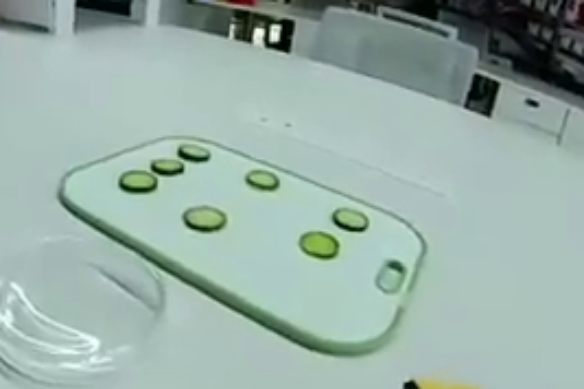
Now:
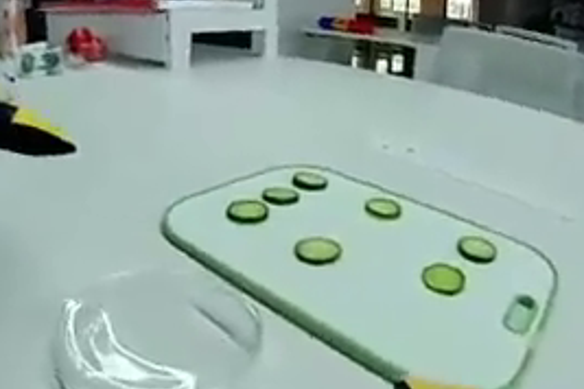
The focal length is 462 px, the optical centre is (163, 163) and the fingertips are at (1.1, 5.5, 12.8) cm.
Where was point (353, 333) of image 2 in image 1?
[243, 293]
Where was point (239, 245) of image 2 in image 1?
[131, 212]
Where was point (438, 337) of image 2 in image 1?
[315, 295]
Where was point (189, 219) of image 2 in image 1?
[84, 188]
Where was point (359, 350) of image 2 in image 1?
[254, 309]
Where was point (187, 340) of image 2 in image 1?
[97, 302]
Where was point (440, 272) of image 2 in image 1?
[316, 238]
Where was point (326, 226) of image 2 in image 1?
[211, 196]
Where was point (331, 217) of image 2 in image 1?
[215, 187]
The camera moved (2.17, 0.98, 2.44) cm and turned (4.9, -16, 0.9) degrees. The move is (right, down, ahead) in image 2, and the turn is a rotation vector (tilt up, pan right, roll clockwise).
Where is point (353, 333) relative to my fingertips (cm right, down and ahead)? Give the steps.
Match in image 1: (243, 293)
Lens distortion: too large to triangulate
Depth ≈ 22.8 cm
Right of the camera ≈ 10.5 cm
Down from the camera ≈ 9.4 cm
Offset = (right, down, depth) - fingertips = (10.5, 9.4, 22.8) - (1.1, 5.5, 12.8) = (9.4, 3.9, 10.0) cm
Would closing now pinch that exact spot? no
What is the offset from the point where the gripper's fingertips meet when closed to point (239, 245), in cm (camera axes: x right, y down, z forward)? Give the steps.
Match in image 1: (131, 212)
Lens distortion: small
Corrected for the turn = (131, 212) rotated by (-4.9, 16, -0.9) degrees = (263, 254)
Shift in x = 263 - 239 = 24 px
Pixels from centre = 263 - 163 = 100 px
Depth = (focal length × move right - pixels from centre × move ahead) / shift = (462 × 2.17 - 100 × 2.44) / 24 = (1002.54 - 244) / 24 = 758.54 / 24 = 31.6 cm
Right of the camera ≈ 5.3 cm
Down from the camera ≈ 5.7 cm
Offset = (right, down, depth) - fingertips = (5.3, 5.7, 31.6) - (1.1, 5.5, 12.8) = (4.2, 0.2, 18.8) cm
Would closing now pinch that exact spot? no
